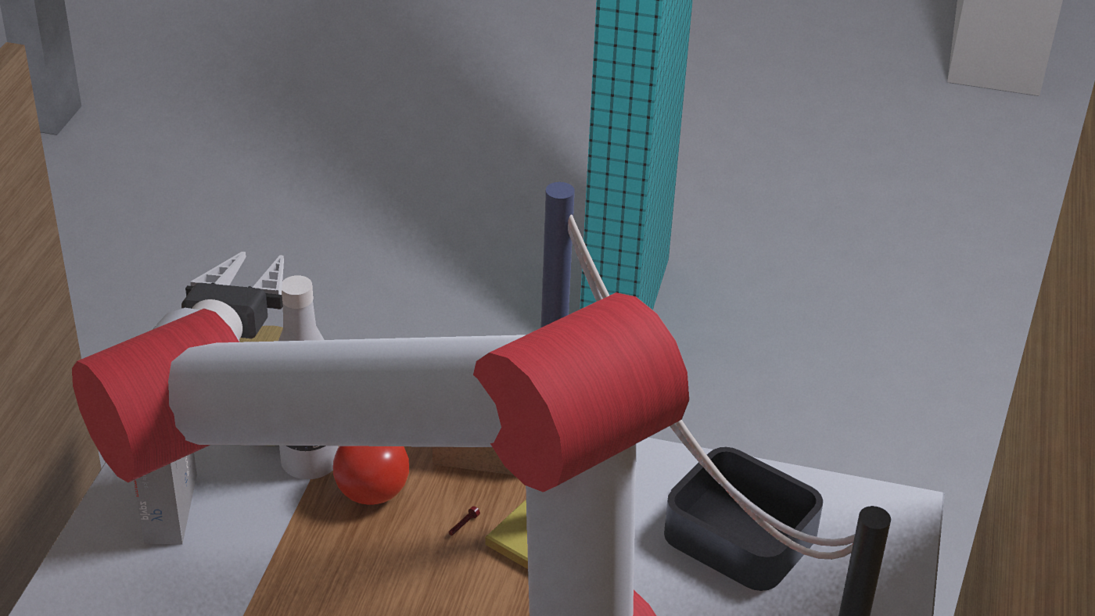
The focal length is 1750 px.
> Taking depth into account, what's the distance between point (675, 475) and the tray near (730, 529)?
0.09 m.
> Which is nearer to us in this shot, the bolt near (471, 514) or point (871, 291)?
The bolt near (471, 514).
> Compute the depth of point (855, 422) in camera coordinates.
3.12 m.
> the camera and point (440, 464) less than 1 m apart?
No.
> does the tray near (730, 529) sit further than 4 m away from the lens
No.
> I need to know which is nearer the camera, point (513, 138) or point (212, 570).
Point (212, 570).
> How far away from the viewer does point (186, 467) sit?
1.74 m.
